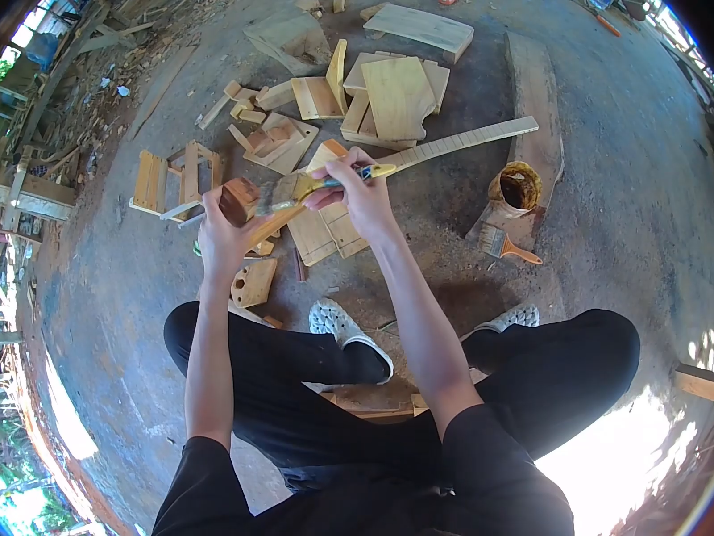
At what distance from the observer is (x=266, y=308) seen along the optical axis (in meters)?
0.812

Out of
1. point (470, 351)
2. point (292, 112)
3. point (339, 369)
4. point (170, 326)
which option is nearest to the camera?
point (170, 326)

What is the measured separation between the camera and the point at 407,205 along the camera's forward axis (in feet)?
2.478

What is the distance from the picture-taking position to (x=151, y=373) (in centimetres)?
87.0

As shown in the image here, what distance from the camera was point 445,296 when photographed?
73.9cm

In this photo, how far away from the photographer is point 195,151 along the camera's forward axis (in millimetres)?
704

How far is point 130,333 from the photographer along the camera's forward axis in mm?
886

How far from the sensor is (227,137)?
2.914 feet

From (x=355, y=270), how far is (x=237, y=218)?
0.417 meters

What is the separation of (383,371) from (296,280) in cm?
35.5

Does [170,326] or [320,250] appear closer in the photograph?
[170,326]

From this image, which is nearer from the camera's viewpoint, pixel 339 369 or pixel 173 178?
pixel 339 369

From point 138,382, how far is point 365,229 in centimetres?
124.5

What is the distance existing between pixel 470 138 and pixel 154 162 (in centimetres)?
99.0

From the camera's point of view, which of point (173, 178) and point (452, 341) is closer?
point (452, 341)

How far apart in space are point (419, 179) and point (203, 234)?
0.598m

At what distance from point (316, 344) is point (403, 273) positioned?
11.82 inches

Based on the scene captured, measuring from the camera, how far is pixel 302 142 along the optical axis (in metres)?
0.814

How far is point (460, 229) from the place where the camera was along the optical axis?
0.726 m

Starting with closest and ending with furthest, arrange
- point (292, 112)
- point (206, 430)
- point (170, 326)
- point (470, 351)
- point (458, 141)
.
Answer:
point (206, 430) < point (170, 326) < point (470, 351) < point (458, 141) < point (292, 112)

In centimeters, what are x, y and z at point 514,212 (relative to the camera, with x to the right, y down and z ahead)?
(37.0, -13.3, 56.1)

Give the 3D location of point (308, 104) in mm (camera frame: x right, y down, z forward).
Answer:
(-147, -518, 750)

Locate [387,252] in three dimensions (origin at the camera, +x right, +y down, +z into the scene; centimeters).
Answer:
(4.3, -2.2, 38.2)
